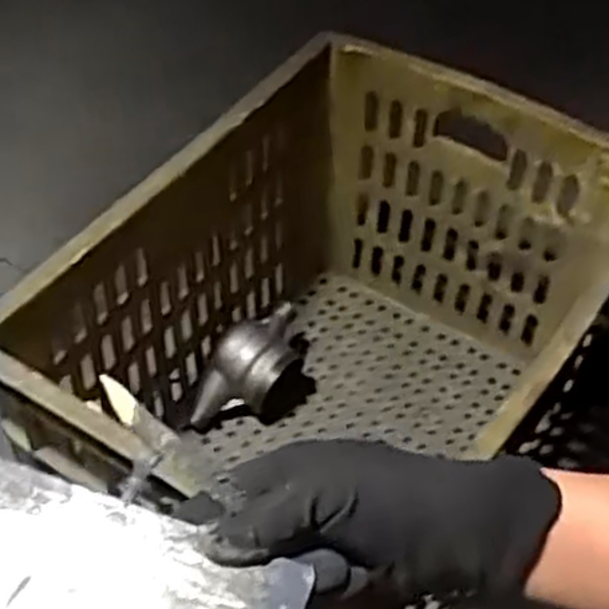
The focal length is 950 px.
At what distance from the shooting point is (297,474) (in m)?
0.419

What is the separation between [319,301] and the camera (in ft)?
3.704

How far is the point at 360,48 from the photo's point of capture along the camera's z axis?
948 millimetres

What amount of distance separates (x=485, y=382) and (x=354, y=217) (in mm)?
236

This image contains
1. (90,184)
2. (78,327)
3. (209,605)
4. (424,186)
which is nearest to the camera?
(209,605)

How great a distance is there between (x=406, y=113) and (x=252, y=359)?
289 millimetres

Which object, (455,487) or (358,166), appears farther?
(358,166)

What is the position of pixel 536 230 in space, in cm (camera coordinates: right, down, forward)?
(23.2, -7.3, 96.9)

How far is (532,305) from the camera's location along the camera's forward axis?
101.5cm

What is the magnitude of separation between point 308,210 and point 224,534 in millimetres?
709

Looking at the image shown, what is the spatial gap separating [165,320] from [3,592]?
1.755ft

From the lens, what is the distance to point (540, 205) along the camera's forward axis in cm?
91.8

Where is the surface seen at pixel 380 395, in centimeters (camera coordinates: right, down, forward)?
(8.4, 10.1, 104.5)

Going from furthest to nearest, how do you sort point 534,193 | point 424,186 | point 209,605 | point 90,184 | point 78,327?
point 90,184 > point 424,186 > point 534,193 > point 78,327 > point 209,605

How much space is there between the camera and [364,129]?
1.001m

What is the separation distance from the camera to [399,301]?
111.8cm

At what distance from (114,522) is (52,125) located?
1272 millimetres

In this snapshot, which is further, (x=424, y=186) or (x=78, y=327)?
(x=424, y=186)

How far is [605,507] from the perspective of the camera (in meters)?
0.412

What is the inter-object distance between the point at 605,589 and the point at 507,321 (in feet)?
2.178

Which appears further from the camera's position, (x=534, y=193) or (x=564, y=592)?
(x=534, y=193)

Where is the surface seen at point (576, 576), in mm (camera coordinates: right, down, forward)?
(118, 118, 409)

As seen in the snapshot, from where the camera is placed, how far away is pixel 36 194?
5.368 feet
